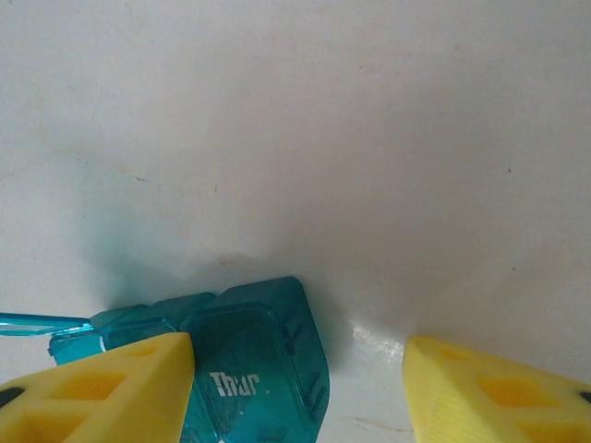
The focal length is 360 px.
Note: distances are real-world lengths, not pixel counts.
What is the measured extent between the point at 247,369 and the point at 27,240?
11.0 centimetres

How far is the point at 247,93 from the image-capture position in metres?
0.096

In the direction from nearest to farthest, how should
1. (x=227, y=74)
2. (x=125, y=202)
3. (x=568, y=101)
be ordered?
(x=568, y=101)
(x=227, y=74)
(x=125, y=202)

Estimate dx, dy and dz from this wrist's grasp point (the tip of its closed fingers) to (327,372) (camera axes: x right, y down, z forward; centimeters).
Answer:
(0.8, 0.9, 0.9)

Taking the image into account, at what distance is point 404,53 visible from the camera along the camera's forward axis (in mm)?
81

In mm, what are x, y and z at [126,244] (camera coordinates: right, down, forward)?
(-57, 8, 123)

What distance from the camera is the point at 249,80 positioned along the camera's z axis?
0.095 meters

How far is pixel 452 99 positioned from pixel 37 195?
0.463 feet

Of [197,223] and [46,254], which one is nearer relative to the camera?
[197,223]

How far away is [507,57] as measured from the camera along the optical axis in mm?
75

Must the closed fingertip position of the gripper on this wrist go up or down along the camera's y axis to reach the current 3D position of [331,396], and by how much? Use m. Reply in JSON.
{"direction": "down", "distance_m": 0.019}

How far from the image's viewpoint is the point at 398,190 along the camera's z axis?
0.290 ft

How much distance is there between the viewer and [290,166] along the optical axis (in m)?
0.096

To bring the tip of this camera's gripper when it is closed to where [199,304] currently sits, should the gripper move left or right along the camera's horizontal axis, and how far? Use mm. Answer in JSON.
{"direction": "left", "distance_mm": 29}

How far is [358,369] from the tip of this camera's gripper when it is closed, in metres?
0.022

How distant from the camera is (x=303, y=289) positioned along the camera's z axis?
0.336 ft

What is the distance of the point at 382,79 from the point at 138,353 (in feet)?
0.272

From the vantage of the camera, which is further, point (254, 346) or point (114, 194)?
point (114, 194)

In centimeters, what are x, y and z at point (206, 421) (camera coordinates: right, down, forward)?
(-2.4, 5.4, 9.8)

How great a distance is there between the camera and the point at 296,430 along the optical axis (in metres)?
0.088

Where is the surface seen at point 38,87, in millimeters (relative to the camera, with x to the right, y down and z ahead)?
(-86, -45, 120)

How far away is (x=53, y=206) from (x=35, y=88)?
0.133ft

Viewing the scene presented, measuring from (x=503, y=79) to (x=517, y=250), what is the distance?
0.124 ft

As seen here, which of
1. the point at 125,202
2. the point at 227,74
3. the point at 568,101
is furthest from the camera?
the point at 125,202

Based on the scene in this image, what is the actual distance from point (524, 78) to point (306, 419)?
9.0 cm

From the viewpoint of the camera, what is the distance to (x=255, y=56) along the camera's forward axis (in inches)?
3.65
